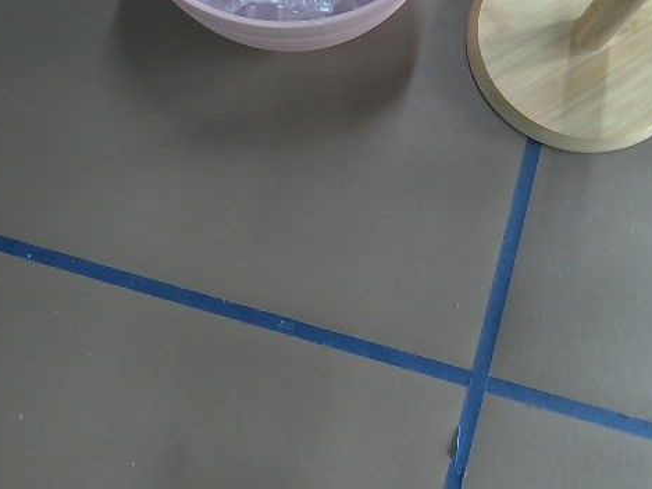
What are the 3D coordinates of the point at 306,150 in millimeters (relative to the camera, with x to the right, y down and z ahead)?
(-13, -61, 414)

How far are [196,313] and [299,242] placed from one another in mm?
77

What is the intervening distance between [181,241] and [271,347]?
0.288ft

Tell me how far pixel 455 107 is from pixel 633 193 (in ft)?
0.41

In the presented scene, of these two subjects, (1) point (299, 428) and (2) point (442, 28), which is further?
(2) point (442, 28)

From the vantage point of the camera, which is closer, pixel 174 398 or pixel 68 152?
pixel 174 398

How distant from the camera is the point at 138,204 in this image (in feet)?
1.33

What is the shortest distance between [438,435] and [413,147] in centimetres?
17.8

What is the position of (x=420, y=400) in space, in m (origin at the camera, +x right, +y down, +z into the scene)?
(0.056, 0.093, 0.386)

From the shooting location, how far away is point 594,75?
0.41 m

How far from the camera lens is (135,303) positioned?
395 millimetres

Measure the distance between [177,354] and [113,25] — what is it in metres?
0.23

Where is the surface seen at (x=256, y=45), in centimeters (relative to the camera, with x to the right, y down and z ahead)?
(-4.0, -11.6, 37.1)

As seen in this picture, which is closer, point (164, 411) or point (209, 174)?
point (164, 411)

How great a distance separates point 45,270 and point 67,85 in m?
0.12

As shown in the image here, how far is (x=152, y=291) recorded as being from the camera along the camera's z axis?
397mm

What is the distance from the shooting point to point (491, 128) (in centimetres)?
41.8

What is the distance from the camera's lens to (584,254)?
0.40m

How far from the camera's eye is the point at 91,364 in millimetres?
388

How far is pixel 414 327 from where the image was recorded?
0.39 m

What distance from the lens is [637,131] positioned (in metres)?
0.41
